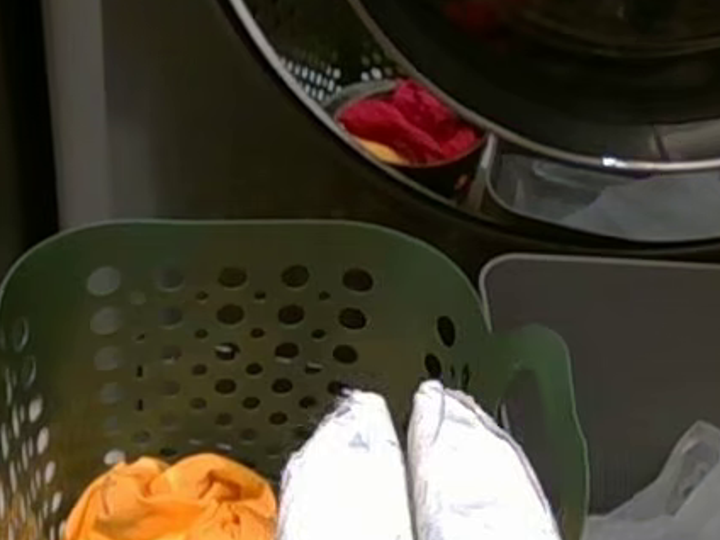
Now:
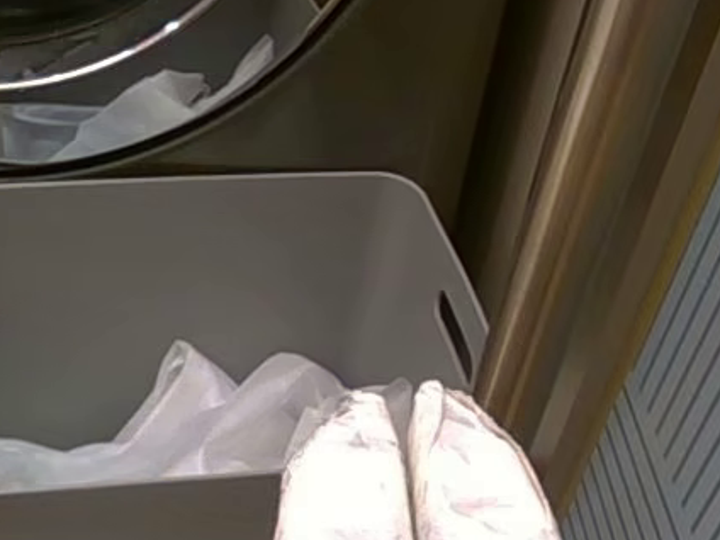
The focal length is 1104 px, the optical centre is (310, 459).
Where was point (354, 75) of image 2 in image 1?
out of view
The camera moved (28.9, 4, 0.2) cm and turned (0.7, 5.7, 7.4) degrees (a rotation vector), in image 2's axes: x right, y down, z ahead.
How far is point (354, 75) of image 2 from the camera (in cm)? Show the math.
Match in image 1: out of view, so can't triangulate
Estimated depth ≈ 69.1 cm
